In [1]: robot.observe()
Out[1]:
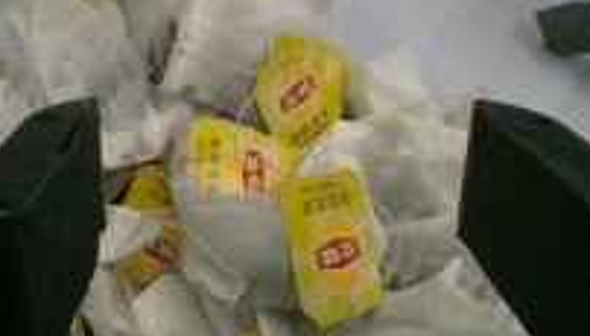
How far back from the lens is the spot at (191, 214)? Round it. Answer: 13 centimeters
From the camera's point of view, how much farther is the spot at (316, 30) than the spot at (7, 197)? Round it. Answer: 13 centimeters
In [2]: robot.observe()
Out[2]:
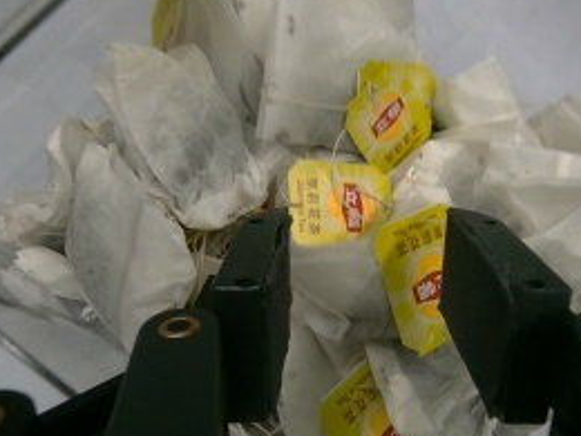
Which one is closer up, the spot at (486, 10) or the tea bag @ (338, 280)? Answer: the tea bag @ (338, 280)
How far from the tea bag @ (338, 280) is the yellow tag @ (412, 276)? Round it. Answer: 2 centimeters
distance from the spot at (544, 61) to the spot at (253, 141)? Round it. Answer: 16 centimeters
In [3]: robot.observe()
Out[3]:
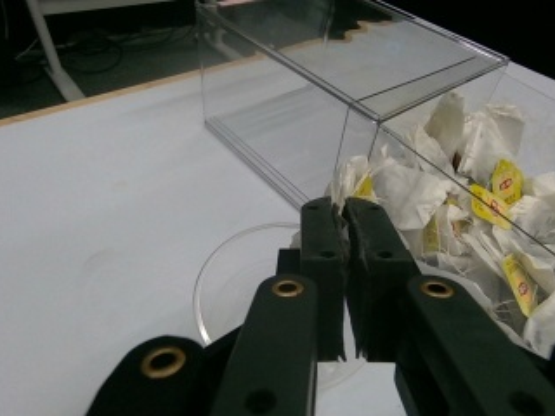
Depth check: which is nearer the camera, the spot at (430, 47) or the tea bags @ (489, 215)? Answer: the tea bags @ (489, 215)
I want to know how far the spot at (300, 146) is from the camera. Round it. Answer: 26 centimeters
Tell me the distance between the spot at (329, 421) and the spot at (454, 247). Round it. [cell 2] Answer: 5 centimeters
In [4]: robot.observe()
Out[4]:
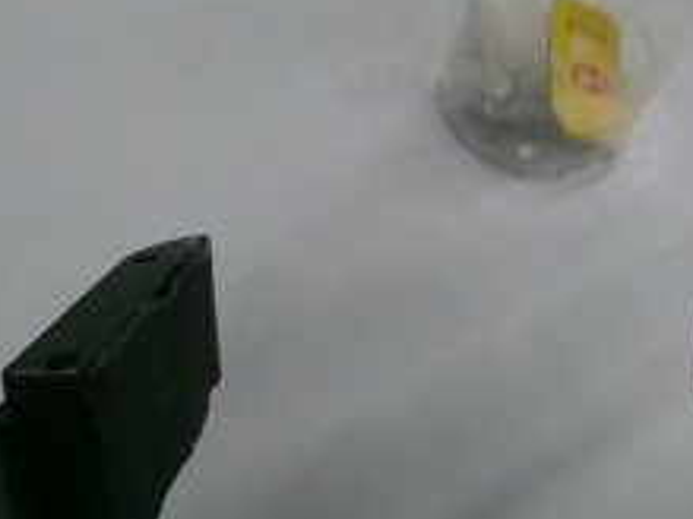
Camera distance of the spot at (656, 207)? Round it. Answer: 16 centimeters
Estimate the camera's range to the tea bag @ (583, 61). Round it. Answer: 15 centimeters
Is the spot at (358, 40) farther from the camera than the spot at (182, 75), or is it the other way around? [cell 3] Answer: the spot at (182, 75)
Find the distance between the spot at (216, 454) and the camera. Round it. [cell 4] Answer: 13 centimeters
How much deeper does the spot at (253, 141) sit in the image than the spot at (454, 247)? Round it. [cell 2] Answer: 5 centimeters
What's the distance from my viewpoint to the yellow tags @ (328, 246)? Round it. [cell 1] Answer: 15 centimeters
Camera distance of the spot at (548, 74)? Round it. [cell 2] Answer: 21 centimeters
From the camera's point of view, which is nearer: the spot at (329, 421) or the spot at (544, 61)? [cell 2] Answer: the spot at (329, 421)
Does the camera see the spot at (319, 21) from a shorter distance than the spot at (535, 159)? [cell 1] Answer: no
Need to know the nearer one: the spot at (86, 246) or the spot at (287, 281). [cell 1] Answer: the spot at (86, 246)
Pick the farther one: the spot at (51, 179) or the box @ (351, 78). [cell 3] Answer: the box @ (351, 78)
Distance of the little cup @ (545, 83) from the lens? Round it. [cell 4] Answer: 15 centimeters
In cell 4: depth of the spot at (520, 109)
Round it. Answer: 15 centimeters
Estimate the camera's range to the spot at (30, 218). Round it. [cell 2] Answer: 14 centimeters
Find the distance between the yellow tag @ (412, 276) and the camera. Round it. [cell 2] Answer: 12 centimeters
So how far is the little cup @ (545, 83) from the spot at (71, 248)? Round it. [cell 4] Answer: 11 centimeters
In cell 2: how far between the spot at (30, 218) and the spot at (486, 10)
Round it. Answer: 22 centimeters
